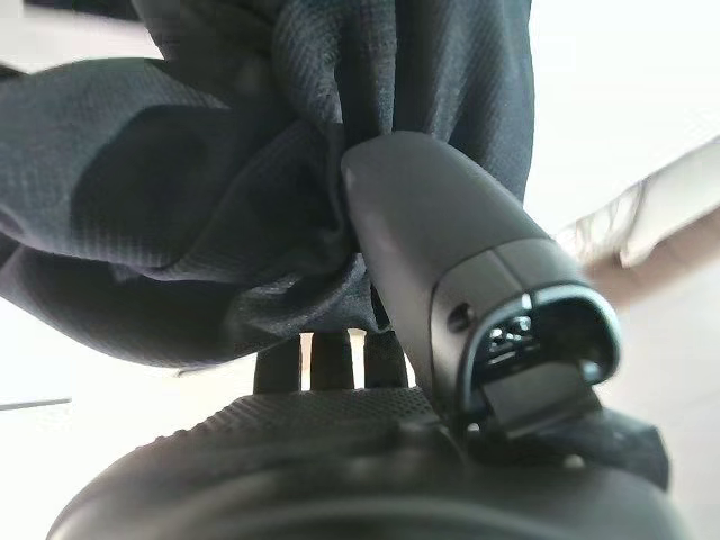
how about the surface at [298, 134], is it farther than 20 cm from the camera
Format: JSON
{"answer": false}
